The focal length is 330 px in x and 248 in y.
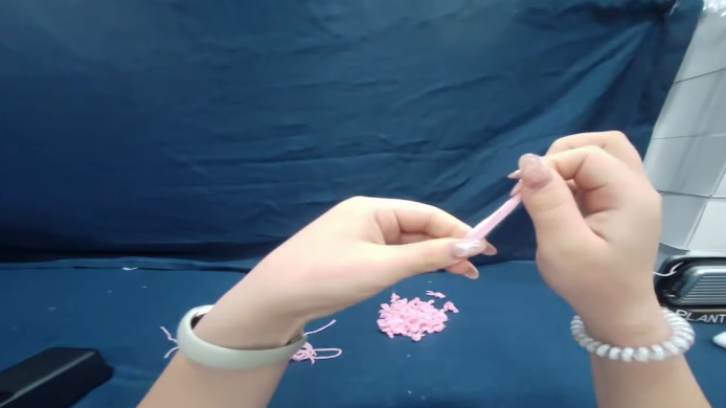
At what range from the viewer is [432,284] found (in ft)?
2.051

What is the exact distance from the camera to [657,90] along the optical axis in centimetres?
60.7

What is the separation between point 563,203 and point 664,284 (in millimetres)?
568

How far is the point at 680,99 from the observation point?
1.885 ft

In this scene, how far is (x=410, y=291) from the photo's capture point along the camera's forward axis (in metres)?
0.588

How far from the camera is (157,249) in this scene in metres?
0.845

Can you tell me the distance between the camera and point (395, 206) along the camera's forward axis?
0.563ft

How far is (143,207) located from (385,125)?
536mm

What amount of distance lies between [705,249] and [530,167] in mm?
673

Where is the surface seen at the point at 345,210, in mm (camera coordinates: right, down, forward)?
(-8, 5, 171)

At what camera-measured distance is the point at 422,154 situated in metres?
0.685

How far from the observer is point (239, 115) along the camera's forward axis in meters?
0.677

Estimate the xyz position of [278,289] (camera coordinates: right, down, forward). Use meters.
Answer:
(-0.037, 0.051, 0.148)

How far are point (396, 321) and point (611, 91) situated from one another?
0.680m

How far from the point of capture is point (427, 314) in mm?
472

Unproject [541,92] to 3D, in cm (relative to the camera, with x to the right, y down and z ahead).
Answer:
(33.1, -27.0, 63.7)
